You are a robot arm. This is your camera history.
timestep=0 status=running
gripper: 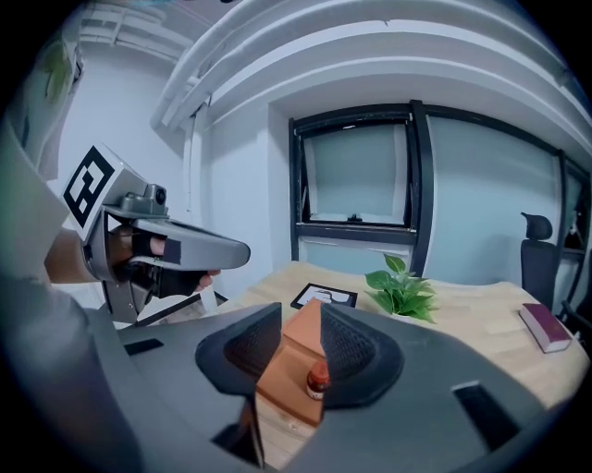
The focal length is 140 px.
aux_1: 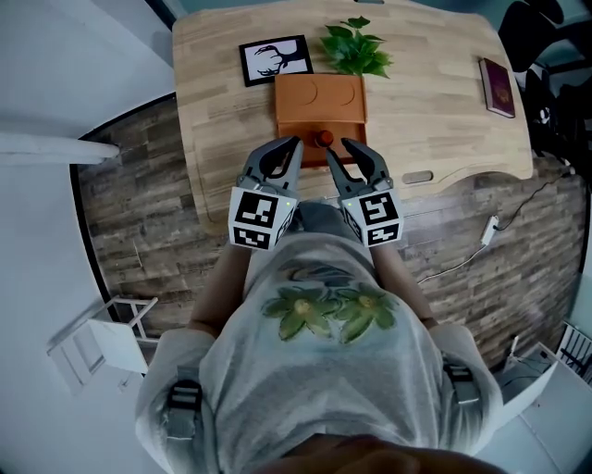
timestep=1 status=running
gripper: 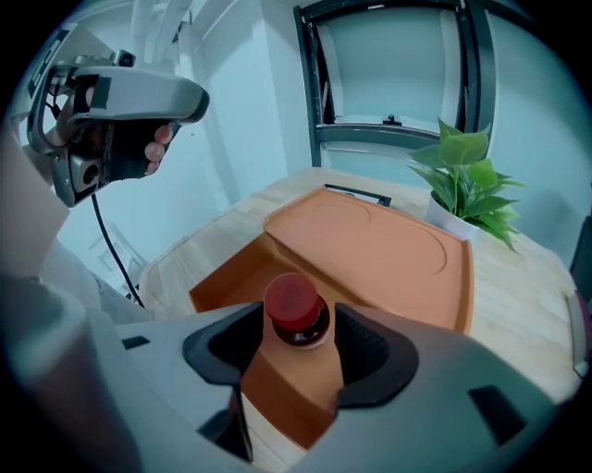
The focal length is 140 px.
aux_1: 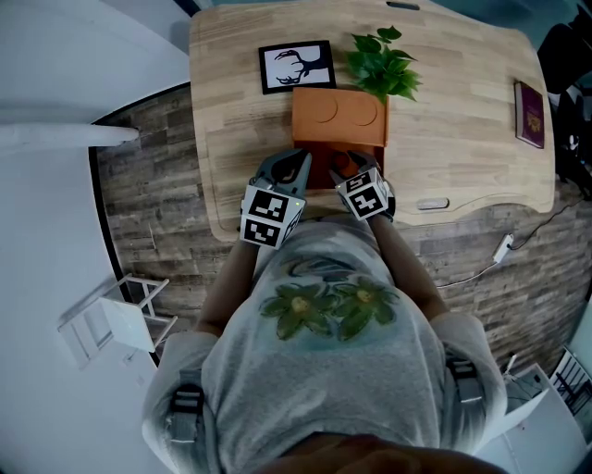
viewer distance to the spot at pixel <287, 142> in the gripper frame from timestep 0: 97.1 centimeters.
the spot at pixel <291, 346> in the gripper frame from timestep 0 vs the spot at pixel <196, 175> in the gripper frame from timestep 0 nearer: The spot at pixel <291, 346> in the gripper frame from timestep 0.
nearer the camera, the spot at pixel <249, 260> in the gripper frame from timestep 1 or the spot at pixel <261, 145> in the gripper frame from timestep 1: The spot at pixel <249, 260> in the gripper frame from timestep 1.
